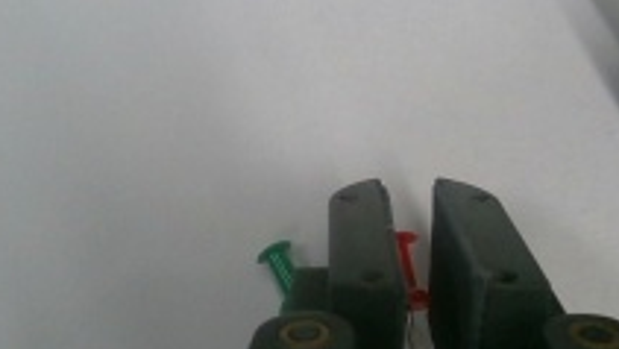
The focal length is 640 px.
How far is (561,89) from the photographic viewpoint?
12.0 centimetres

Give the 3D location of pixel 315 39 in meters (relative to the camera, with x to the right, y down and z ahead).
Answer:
(0.001, -0.027, 0.129)

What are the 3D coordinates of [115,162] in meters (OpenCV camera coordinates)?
(-0.038, -0.002, 0.129)

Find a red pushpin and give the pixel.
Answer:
[406,250]

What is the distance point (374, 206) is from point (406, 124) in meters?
0.04

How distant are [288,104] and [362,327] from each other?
2.47 inches

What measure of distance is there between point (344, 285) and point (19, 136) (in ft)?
0.29

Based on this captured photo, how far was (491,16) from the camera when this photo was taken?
125mm

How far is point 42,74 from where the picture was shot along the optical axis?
0.14 metres

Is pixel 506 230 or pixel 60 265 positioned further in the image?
pixel 60 265

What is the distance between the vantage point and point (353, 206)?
0.09 metres

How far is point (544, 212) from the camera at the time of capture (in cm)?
11.5

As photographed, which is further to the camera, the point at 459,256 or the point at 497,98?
the point at 497,98

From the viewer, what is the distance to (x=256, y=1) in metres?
0.13

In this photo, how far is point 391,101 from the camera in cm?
12.4

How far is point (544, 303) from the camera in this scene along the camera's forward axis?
6.9 cm

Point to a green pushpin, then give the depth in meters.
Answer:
(277,265), 0.115 meters

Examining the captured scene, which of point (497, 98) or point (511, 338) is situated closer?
point (511, 338)

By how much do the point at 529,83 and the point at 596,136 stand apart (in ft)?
0.05
